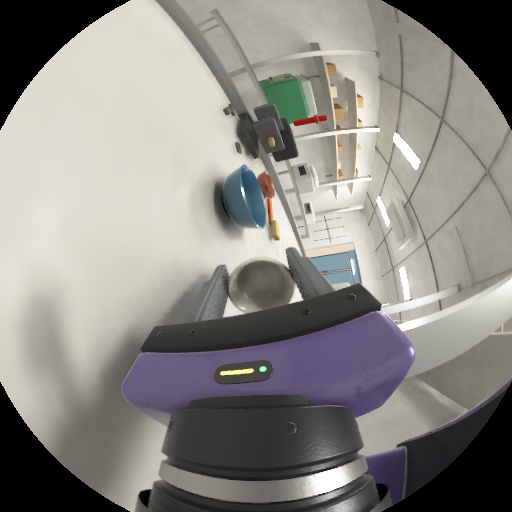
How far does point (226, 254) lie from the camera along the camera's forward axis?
250 mm

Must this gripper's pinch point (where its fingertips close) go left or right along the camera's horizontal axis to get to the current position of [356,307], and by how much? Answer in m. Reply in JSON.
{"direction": "right", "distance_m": 0.037}

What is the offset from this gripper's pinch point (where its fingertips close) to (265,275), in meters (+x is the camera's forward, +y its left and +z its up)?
(-0.004, -0.008, -0.010)

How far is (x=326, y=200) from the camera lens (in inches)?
269.89

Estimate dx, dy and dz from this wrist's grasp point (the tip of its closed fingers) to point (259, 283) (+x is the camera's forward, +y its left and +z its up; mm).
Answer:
(0, -2, -19)

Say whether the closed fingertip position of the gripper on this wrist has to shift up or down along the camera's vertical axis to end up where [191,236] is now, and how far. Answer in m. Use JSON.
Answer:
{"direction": "up", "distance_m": 0.033}

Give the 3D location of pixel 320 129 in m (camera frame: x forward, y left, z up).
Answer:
(3.711, -1.832, 3.593)

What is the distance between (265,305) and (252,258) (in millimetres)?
60

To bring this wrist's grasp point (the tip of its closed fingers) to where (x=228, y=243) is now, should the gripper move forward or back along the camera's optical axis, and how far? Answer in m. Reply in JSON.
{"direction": "forward", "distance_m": 0.076}

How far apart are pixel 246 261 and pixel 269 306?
0.197ft

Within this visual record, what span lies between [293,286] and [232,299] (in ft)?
0.199

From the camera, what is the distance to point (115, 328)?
0.267 feet

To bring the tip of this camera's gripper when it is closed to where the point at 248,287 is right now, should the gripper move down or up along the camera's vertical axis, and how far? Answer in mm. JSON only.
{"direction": "down", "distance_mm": 23}

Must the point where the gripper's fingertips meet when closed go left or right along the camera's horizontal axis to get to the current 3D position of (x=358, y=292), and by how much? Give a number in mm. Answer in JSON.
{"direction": "right", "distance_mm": 43}

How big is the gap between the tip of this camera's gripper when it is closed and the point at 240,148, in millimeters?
331

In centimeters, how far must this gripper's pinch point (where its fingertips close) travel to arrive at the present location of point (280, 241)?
49.5

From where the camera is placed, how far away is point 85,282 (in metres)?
0.068

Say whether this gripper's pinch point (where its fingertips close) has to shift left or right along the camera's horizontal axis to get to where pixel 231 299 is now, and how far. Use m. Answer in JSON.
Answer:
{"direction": "left", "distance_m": 0.026}

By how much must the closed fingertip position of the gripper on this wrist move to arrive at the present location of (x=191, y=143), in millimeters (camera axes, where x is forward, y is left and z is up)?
(7, 92, 168)

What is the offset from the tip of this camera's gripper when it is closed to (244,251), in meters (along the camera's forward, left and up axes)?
(0.130, 0.023, 0.019)
